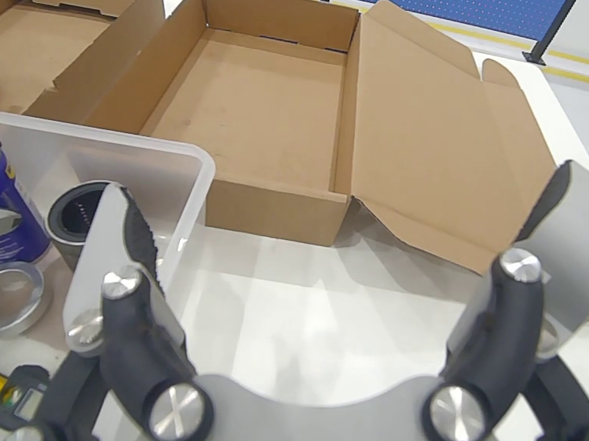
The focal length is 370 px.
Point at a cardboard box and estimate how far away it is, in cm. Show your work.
Pixel: (313, 107)
Edge pixels: (63, 73), (551, 156)
Span in pixels = √((551 - 63)² + (156 - 73)²) = 495 px
Actual span ≈ 52.8 cm
Distance = focal length · actual span / span in pixels = 370 · 52.8 / 495 = 39.5 cm
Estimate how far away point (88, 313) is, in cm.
7.6
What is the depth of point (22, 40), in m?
0.430
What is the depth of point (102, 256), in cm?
8.6
